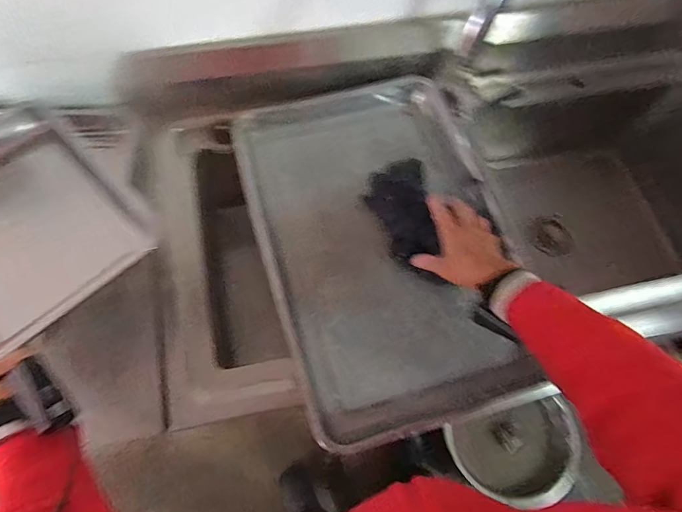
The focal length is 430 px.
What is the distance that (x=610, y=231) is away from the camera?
1176 mm

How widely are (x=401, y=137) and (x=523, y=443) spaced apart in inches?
39.71

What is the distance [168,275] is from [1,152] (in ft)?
1.123

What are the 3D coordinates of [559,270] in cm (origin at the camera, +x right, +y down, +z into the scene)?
(63.2, 4.0, 133.7)

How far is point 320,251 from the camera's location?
70.7 cm

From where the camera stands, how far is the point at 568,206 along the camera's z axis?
4.048 feet

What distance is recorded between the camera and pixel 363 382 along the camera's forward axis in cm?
64.9

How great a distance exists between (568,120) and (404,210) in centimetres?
67.2

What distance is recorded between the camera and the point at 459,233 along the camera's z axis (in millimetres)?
630

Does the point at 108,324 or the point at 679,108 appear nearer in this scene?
the point at 108,324

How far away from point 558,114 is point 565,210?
0.258 meters

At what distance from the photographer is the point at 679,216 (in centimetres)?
109.8

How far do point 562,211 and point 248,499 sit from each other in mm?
1217

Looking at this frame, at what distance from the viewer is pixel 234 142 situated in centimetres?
73.7

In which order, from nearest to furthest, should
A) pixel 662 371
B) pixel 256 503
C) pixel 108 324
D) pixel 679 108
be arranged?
1. pixel 662 371
2. pixel 108 324
3. pixel 679 108
4. pixel 256 503

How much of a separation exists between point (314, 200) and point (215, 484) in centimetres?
99.5

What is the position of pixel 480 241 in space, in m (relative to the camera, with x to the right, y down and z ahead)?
(0.186, -0.021, 0.610)

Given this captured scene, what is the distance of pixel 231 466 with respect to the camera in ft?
4.274

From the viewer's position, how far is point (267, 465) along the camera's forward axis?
132.8cm

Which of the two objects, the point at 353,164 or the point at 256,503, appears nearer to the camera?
the point at 353,164

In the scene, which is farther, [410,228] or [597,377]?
[410,228]

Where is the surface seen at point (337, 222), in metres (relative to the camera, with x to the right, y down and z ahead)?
(-0.009, -0.057, 0.728)

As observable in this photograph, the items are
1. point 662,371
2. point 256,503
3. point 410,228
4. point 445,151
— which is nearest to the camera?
point 662,371
